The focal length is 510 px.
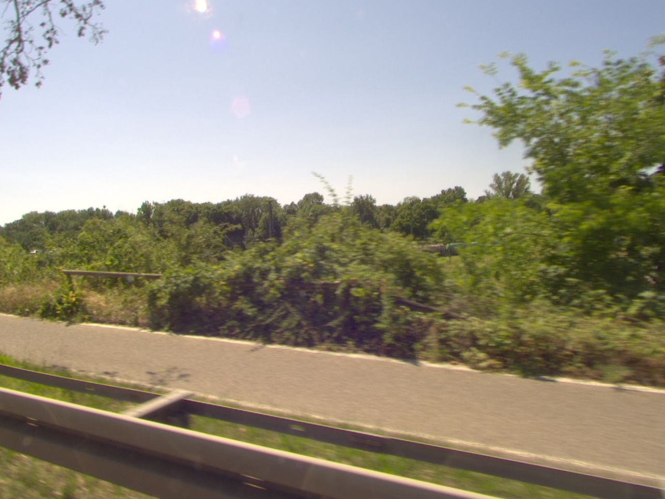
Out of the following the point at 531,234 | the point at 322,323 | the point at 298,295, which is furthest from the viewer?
the point at 531,234

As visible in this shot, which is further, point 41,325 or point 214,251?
point 214,251

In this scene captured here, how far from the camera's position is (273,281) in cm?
657

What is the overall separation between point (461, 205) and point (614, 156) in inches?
72.9

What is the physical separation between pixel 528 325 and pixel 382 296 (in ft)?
5.11

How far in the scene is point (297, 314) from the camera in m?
6.33

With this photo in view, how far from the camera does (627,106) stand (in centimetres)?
611

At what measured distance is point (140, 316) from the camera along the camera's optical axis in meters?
7.67

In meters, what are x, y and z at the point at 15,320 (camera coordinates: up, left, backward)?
(-1.17, 5.45, -8.23)

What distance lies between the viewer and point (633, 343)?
4867mm

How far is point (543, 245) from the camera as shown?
7.48 meters

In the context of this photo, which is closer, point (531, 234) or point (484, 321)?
point (484, 321)

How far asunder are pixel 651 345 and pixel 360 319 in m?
2.79

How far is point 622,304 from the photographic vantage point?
599cm

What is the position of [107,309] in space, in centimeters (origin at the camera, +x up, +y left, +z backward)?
(-96, 378, -816)

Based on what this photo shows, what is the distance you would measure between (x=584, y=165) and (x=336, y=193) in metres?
3.27

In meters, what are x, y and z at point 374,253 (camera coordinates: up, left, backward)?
(-0.05, -0.55, -6.93)

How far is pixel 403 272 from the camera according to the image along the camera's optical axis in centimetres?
660

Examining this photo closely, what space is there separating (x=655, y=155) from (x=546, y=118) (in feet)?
4.31

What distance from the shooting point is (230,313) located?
693 centimetres

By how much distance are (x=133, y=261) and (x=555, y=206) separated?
775 centimetres

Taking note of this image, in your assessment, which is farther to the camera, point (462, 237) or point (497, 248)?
point (462, 237)

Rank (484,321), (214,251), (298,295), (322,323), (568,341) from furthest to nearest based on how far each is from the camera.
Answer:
1. (214,251)
2. (298,295)
3. (322,323)
4. (484,321)
5. (568,341)
